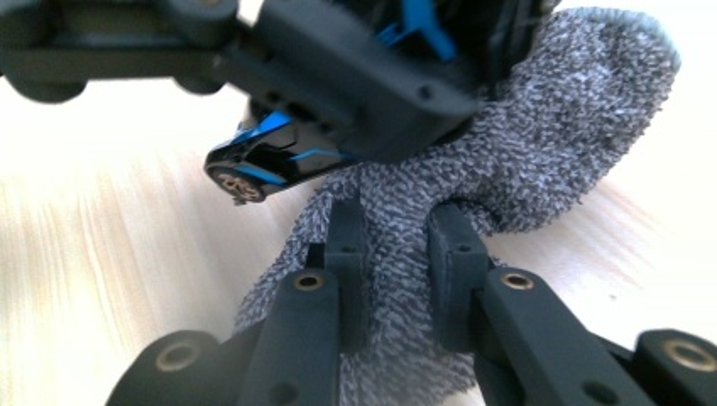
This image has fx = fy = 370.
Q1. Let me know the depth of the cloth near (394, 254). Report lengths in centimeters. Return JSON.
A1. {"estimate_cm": 9.0}

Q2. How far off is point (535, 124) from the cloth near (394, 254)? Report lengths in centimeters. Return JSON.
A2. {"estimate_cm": 5.0}

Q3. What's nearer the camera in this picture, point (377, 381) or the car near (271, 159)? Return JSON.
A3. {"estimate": "point (377, 381)"}

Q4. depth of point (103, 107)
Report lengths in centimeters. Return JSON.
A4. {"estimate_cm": 30.4}

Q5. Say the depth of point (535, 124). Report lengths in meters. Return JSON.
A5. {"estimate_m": 0.095}

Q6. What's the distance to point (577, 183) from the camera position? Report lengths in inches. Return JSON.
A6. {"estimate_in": 3.9}

